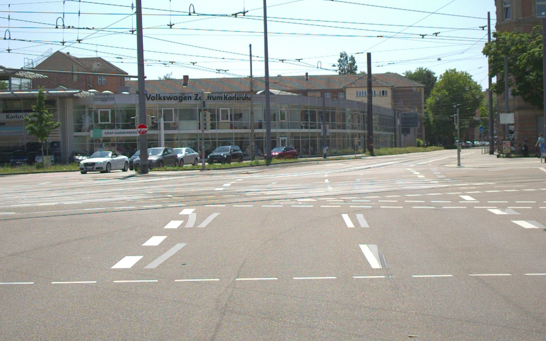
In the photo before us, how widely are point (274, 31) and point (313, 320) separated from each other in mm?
69234

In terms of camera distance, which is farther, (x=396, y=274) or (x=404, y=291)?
(x=396, y=274)

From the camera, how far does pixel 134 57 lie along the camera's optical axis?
5185cm

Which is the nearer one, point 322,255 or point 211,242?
point 322,255

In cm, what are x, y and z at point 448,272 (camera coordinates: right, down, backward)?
(218, 127, -1263)

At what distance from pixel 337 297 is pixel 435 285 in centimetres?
141

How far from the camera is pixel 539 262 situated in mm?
13753

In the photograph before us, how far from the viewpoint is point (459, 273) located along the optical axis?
12511mm

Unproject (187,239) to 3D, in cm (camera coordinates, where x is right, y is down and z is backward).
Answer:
(-142, 115, -1690)

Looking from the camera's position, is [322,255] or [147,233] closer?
[322,255]

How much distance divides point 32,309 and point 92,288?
1360 mm

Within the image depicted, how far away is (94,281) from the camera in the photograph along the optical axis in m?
11.8

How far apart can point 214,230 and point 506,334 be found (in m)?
10.6

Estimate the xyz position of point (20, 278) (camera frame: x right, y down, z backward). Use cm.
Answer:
(-302, 129, -1211)

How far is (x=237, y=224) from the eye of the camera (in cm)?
1955

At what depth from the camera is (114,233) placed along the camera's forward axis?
17.8 m

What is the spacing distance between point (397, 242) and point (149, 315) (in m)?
7.89

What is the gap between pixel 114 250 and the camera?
15327mm

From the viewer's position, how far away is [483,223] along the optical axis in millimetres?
19518

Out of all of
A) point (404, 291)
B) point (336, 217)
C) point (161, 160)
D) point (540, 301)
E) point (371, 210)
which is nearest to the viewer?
point (540, 301)

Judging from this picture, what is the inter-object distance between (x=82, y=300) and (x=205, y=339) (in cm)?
258

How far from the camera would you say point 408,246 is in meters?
15.8

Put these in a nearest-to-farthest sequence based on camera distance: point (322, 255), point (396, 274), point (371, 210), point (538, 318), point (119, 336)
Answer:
point (119, 336) → point (538, 318) → point (396, 274) → point (322, 255) → point (371, 210)
